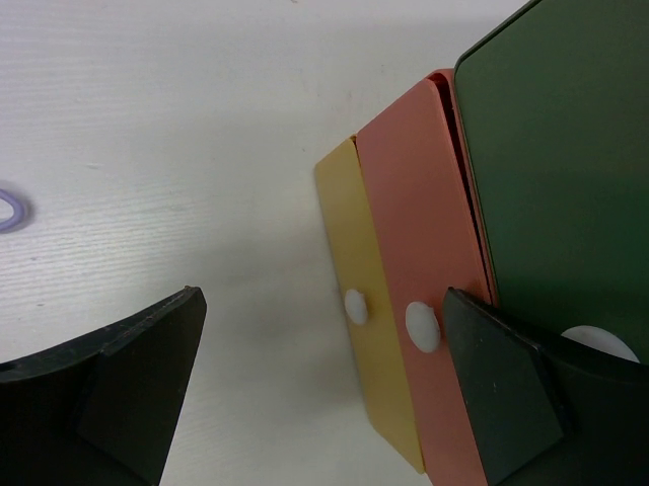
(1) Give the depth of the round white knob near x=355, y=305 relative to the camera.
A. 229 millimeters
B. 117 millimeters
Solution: A.
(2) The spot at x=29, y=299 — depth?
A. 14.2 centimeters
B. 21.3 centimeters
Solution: B.
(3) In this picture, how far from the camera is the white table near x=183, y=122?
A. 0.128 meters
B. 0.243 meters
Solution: B.
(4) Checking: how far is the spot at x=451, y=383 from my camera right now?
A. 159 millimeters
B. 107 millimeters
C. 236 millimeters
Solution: A.
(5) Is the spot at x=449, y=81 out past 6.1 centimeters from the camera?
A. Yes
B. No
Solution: A.
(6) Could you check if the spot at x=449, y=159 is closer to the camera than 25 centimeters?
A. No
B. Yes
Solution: B.
